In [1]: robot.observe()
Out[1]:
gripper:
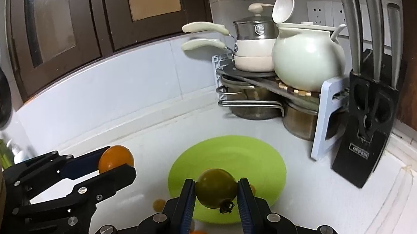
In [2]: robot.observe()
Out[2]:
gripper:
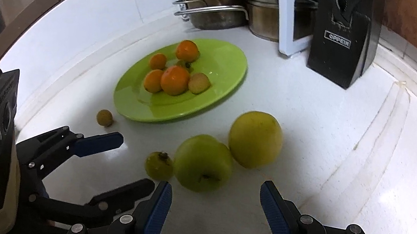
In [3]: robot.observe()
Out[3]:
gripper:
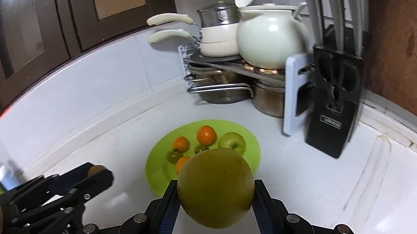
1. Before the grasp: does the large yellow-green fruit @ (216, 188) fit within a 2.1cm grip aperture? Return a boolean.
false
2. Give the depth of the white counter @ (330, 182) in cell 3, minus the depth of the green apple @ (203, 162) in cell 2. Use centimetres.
12cm
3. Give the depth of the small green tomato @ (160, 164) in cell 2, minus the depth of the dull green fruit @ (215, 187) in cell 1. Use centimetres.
5cm
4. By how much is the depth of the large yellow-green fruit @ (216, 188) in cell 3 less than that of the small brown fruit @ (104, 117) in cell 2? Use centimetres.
14cm
